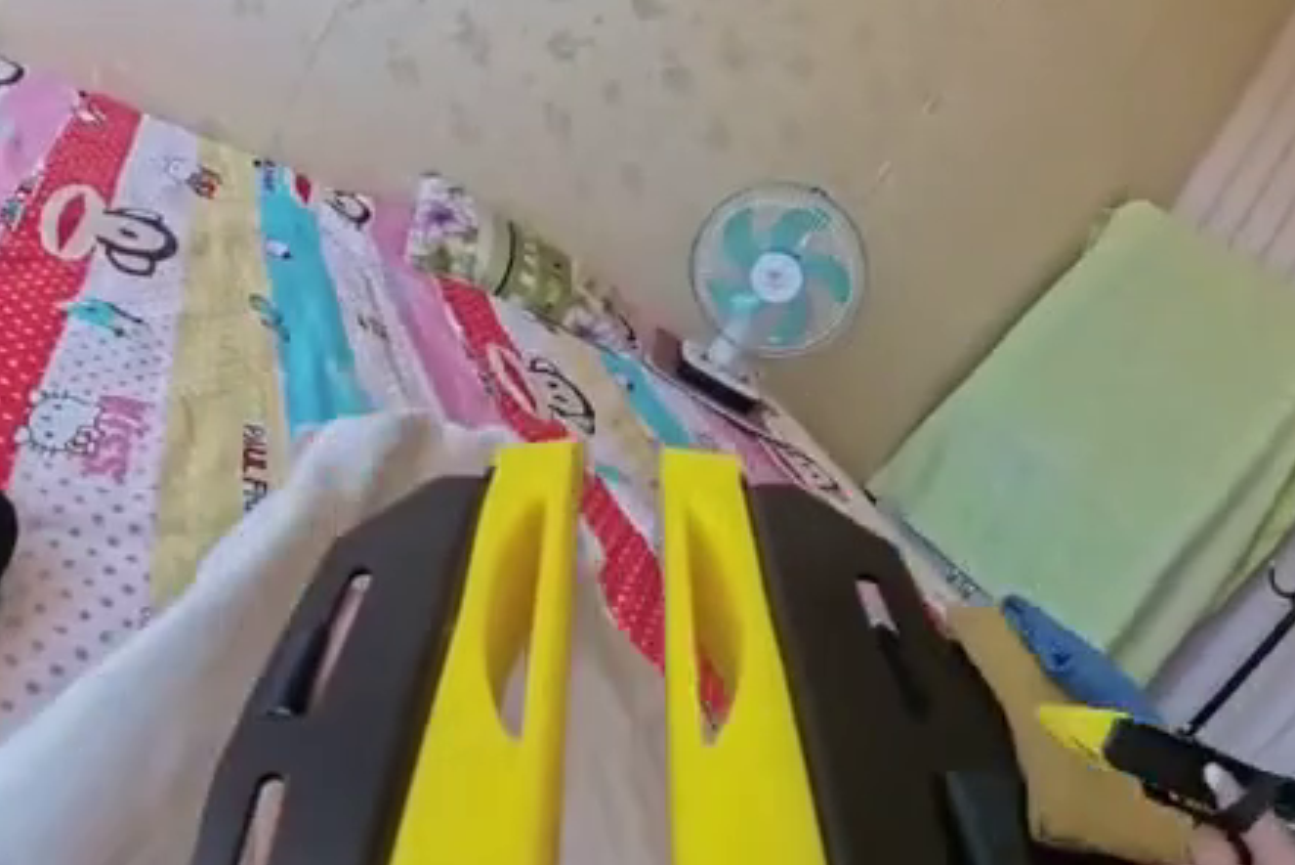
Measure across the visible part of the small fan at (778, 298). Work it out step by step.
True size ≈ 40.5 cm
Endpoints: (694, 287), (853, 308)
Apparent size = sqrt((853 - 694)^2 + (308 - 287)^2) = 160 px
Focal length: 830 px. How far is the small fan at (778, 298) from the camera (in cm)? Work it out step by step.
Depth = focal length * true size / apparent size = 830 * 40.5 / 160 = 210.1 cm
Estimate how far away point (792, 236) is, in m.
1.95
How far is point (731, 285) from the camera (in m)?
2.04
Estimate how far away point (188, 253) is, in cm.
107.7
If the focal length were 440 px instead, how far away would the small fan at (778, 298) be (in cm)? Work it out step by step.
Depth = focal length * true size / apparent size = 440 * 40.5 / 160 = 111.4 cm
